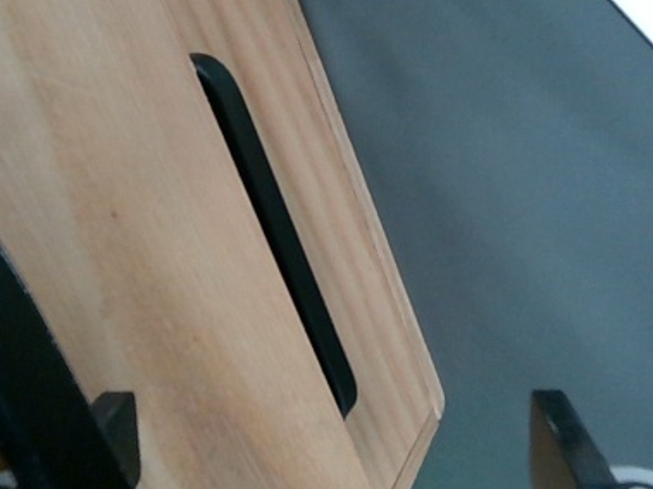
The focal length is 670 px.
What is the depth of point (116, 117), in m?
0.17
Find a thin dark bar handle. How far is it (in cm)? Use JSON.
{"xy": [226, 97], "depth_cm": 24.1}
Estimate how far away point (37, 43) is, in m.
0.16
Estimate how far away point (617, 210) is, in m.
0.33
